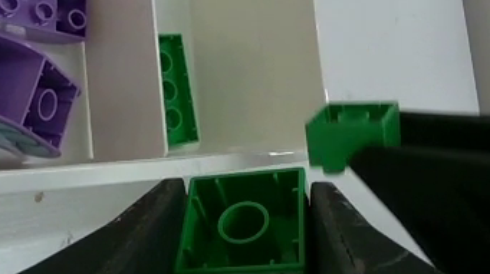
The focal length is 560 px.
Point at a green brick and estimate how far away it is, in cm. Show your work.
Location: (177, 91)
Edges: (172, 33), (183, 144)
Apparent size = sqrt((183 - 172)^2 + (144 - 33)^2) = 112 px
Real size: about 6.4 cm
Depth = focal length * real size / apparent size = 560 * 6.4 / 112 = 32.0 cm
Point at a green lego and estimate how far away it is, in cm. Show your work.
Location: (349, 126)
Edges: (306, 139), (400, 135)
Apparent size = sqrt((400 - 306)^2 + (139 - 135)^2) = 94 px
Real size: about 3.7 cm
Depth = focal length * real size / apparent size = 560 * 3.7 / 94 = 22.0 cm
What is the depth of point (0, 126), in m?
0.21
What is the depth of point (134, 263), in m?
0.09
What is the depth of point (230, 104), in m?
0.33
